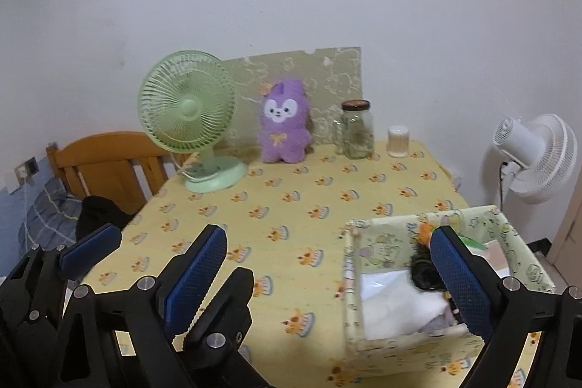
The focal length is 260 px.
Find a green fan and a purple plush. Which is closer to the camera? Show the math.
Green fan: at (186, 95), depth ~ 45.7 cm
Purple plush: at (283, 135), depth ~ 66.9 cm
Comparison: 45.7 < 66.9
Answer: green fan
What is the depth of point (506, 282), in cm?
6.4
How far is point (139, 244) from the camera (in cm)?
39.5
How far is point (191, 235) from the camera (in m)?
0.431
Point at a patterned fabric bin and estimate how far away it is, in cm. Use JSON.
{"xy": [380, 245], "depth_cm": 29.8}
